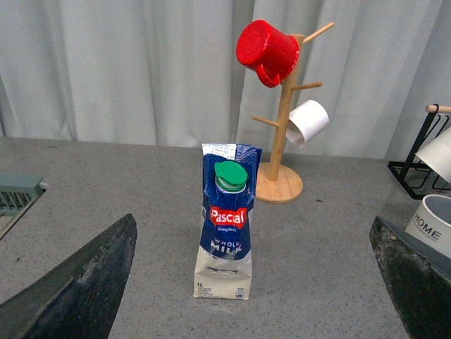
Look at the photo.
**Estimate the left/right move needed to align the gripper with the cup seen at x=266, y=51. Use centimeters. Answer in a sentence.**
Relative to the jaws, the side-to-side position of the cup seen at x=266, y=51 is 4.7 cm right.

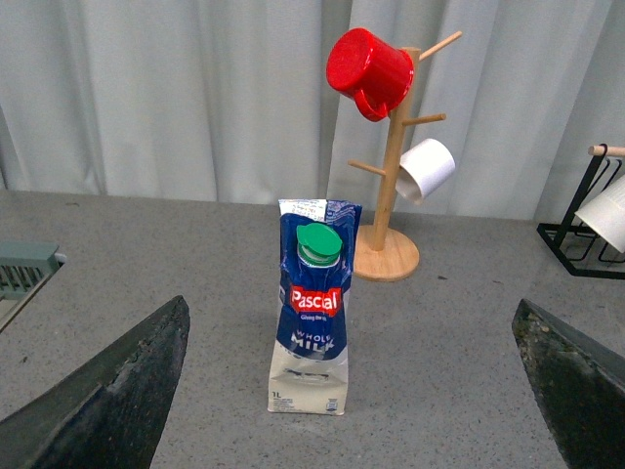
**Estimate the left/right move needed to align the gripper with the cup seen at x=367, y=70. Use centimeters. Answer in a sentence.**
Relative to the jaws, the side-to-side position of the cup seen at x=367, y=70 is 4.5 cm right.

